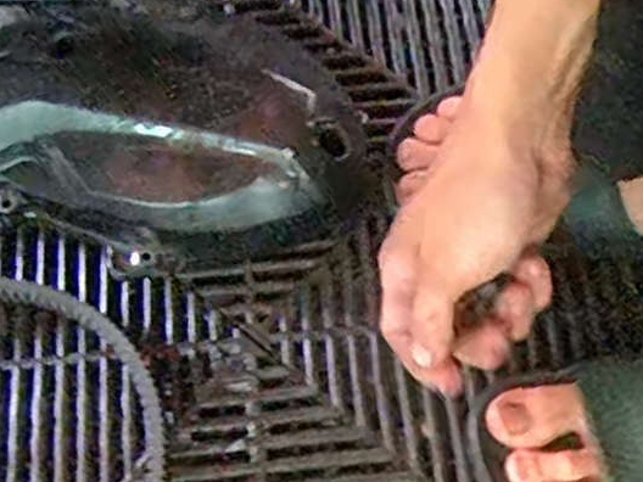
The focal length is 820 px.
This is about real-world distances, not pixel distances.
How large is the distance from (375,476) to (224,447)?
8.8 centimetres

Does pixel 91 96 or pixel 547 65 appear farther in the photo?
pixel 91 96

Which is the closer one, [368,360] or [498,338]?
[498,338]

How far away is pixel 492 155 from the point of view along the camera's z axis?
0.35 metres

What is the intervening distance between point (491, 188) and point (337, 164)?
0.13 metres

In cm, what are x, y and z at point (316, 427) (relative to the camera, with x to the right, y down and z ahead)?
(-0.3, 10.9, 47.9)

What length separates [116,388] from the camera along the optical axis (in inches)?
18.98

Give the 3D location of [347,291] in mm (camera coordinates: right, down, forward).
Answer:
(16, 32, 512)

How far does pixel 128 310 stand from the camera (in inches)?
19.90

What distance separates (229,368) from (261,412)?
32 mm

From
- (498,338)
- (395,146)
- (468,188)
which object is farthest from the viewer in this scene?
(395,146)

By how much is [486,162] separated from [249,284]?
0.20 m

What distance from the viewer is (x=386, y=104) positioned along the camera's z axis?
21.77 inches

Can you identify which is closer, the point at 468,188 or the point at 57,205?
the point at 468,188

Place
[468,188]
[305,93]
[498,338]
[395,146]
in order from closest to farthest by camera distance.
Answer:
[468,188], [498,338], [305,93], [395,146]

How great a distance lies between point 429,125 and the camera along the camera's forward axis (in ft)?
1.73

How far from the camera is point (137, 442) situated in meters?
0.47

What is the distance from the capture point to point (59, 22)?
0.48 meters

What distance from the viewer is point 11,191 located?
1.616 ft

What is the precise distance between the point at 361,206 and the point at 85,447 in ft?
0.72

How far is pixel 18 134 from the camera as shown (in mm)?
473

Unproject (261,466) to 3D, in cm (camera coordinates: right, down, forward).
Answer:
(-3.5, 13.0, 46.9)

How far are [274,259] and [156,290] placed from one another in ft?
0.25
